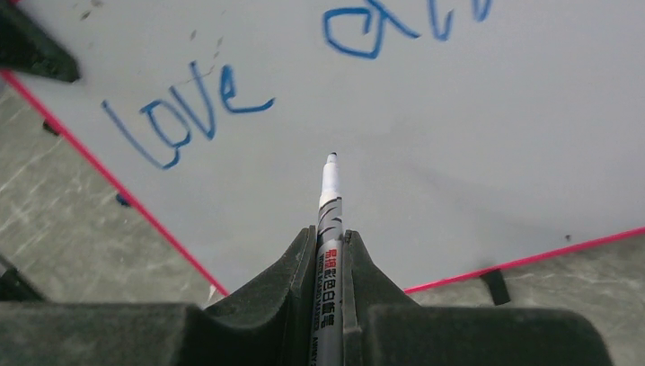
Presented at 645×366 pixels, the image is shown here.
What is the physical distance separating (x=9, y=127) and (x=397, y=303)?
70.0cm

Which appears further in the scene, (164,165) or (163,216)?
(163,216)

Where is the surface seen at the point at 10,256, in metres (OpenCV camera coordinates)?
(-0.388, 0.092, 0.503)

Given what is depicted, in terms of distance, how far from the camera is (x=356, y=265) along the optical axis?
103 mm

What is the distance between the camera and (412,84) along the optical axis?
0.229m

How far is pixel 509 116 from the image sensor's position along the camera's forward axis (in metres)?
0.238

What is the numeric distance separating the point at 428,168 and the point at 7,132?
620mm

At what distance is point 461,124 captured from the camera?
242 mm

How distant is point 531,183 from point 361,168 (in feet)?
0.391

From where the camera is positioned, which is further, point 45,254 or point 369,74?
point 45,254

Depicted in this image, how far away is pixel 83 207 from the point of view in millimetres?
491

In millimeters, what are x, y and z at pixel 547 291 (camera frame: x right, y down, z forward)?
(182, 88, 301)

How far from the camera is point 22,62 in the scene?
215 mm

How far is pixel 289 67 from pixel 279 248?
0.137 metres

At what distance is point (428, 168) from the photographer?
0.852 ft

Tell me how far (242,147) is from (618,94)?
23.9cm

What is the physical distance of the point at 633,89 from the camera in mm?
226

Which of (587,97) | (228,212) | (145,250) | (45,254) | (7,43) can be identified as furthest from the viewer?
(45,254)

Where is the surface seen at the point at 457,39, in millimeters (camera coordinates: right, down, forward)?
(75, -79, 211)

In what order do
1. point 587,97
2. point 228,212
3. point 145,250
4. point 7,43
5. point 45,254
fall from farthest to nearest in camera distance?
point 45,254, point 145,250, point 228,212, point 587,97, point 7,43

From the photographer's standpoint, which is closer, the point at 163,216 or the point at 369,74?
the point at 369,74

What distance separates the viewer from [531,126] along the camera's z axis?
0.789ft

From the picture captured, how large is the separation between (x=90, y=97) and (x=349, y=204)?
17.6 cm
